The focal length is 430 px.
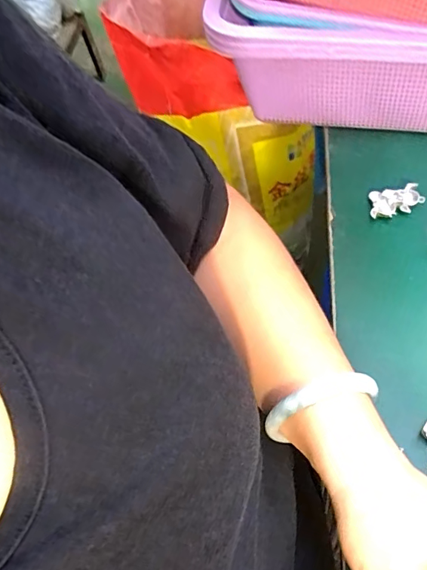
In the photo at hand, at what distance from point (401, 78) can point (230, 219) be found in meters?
0.21

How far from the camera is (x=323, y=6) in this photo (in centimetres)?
38.9

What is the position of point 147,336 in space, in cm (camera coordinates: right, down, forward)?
(-2.2, 2.3, 16.7)

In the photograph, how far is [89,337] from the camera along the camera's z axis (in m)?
0.15

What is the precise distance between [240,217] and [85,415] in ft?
0.59

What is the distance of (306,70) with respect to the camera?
40.2cm

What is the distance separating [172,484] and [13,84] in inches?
5.58

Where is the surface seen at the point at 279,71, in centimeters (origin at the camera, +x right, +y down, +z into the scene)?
(6.4, -16.0, 41.1)

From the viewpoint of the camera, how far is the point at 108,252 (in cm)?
17.6

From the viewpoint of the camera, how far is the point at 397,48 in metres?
0.36

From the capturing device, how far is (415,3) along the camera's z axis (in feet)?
1.24

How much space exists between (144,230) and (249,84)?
300 mm

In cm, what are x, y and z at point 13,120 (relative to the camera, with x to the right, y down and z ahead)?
(-5.7, -4.3, 17.0)

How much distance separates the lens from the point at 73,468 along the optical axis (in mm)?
135

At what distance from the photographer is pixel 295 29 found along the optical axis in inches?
15.40

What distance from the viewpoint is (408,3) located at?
379 millimetres

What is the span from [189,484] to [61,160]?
0.398 feet
